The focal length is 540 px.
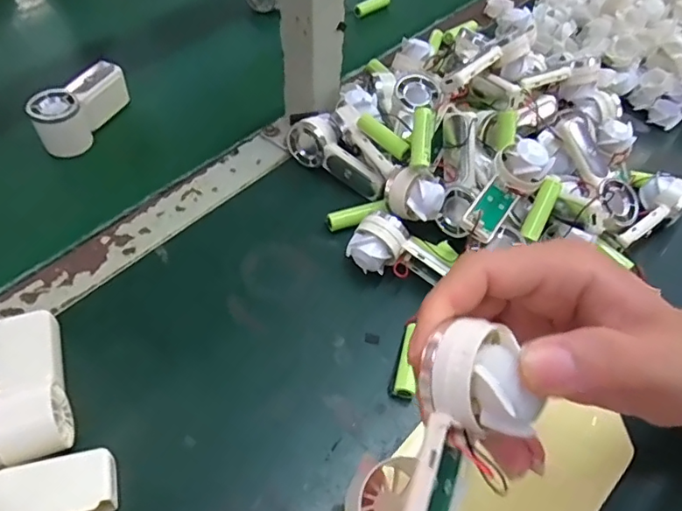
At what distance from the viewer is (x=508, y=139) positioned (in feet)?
1.40

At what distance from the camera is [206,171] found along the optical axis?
0.47 meters

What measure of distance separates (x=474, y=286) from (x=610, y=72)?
1.460 ft

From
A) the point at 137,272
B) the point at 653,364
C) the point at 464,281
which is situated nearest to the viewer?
the point at 653,364

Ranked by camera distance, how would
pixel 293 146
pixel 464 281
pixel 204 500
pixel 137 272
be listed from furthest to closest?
pixel 293 146 > pixel 137 272 > pixel 204 500 > pixel 464 281

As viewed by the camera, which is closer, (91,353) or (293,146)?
(91,353)

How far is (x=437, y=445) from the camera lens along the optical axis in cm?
18.2

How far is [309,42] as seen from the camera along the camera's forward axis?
0.43 meters

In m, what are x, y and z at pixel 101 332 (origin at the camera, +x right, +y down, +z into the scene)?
(-0.162, 0.052, 0.372)

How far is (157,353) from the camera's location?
36.2cm

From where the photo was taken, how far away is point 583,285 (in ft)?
0.66

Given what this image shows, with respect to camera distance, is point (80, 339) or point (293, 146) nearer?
point (80, 339)

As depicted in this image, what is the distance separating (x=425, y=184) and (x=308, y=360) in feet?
0.50

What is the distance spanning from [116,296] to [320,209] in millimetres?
166

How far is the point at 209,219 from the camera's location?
0.43m

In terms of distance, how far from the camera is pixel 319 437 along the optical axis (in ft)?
1.10

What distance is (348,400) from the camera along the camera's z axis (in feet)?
1.15

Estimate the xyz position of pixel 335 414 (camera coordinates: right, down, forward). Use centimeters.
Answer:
(-0.3, 10.1, 34.6)

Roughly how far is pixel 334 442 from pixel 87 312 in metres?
0.19

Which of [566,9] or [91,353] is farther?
[566,9]

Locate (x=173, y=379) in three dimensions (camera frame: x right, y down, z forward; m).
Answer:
(-0.108, 0.080, 0.352)

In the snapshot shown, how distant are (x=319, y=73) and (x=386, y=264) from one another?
0.17 m

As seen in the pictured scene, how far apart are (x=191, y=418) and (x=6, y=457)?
0.318ft
